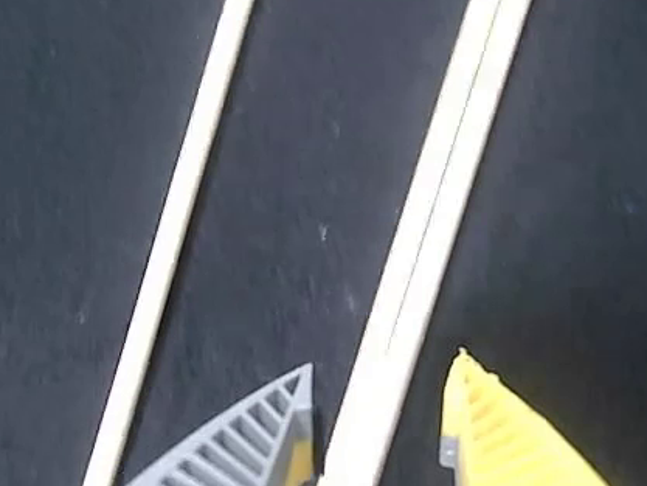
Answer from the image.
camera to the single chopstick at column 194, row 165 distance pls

Roughly 16.8 centimeters from the viewpoint.

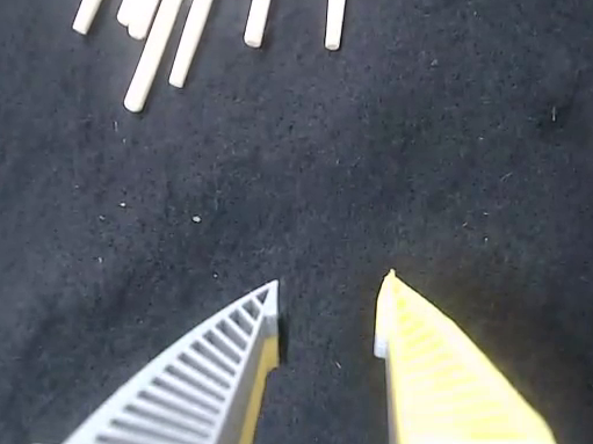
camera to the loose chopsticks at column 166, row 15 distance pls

Roughly 18.1 centimeters from the viewpoint.

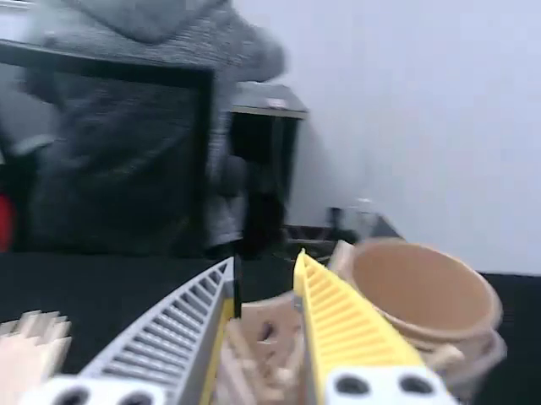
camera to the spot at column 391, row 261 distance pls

Roughly 23.7 centimeters from the viewpoint.

